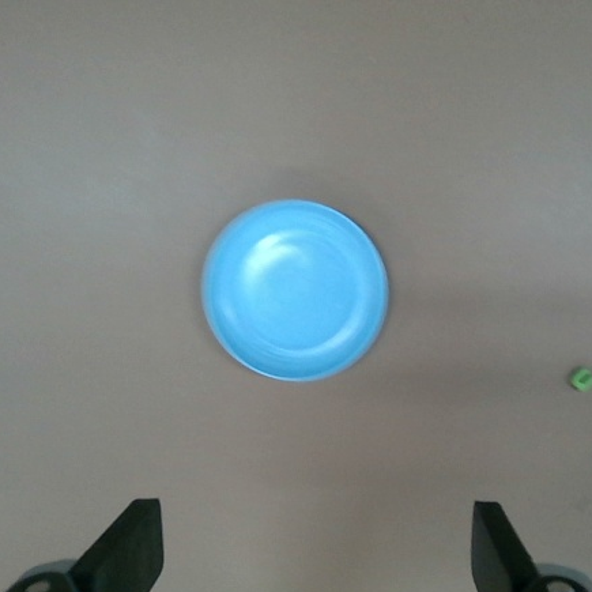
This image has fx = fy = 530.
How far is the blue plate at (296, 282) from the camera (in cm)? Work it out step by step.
Real span ≈ 20.4 cm
Opposite edges: (202, 290), (387, 290)
Span in the image = 387 − 202 = 185 px
Depth = focal length × real span ÷ span in the image = 530 × 20.4 ÷ 185 = 58.4 cm
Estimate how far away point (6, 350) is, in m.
0.595
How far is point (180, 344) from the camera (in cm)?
60.9
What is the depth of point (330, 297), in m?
0.609
